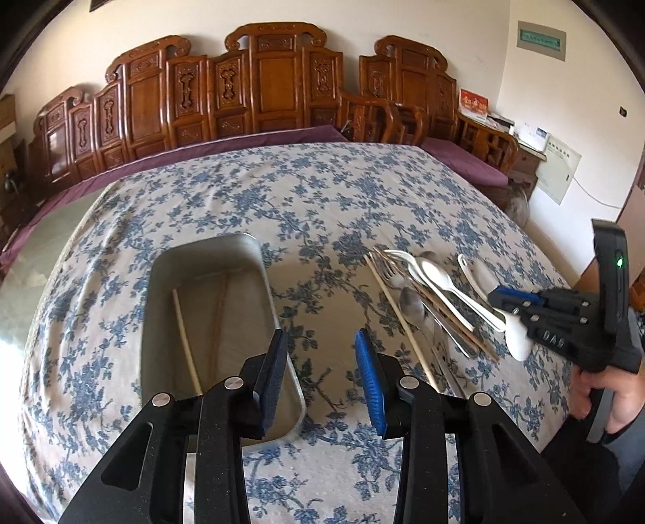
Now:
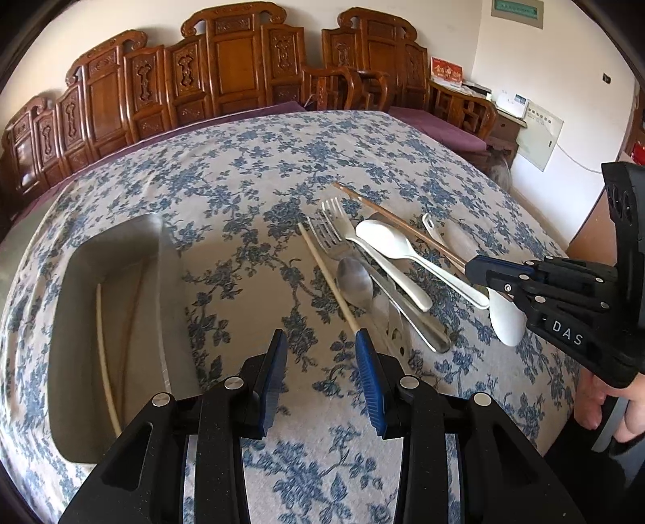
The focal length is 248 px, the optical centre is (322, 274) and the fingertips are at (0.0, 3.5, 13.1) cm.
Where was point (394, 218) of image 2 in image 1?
[437, 256]
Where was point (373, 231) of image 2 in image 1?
[422, 267]
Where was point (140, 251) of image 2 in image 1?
[224, 265]
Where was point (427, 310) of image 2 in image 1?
[462, 330]
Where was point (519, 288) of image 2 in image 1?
[522, 311]
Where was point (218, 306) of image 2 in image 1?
[304, 318]
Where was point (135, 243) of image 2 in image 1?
[221, 257]
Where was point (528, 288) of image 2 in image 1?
[529, 310]
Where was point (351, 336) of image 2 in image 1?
[409, 347]
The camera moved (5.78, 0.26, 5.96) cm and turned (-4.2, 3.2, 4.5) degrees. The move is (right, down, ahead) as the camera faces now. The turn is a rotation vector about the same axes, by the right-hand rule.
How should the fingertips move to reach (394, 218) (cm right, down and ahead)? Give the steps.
In image 1: (437, 256)
Lens distortion: too large to triangulate
Depth by eye ≈ 25.4 cm
Right of the camera ≈ 7.8 cm
Down from the camera ≈ -6.0 cm
Offset = (right, down, depth) − fingertips = (7.8, -6.0, 25.4) − (0.0, 3.5, 13.1) = (7.8, -9.5, 12.3) cm
Is that point where the fingertips would close? no
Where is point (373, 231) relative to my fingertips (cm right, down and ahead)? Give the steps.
In image 1: (422, 267)
Lens distortion: too large to triangulate
Depth by eye ≈ 23.3 cm
Right of the camera ≈ 5.0 cm
Down from the camera ≈ -4.1 cm
Offset = (right, down, depth) − fingertips = (5.0, -4.1, 23.3) − (0.0, 3.5, 13.1) = (5.0, -7.6, 10.2) cm
Is that point where the fingertips would close? no
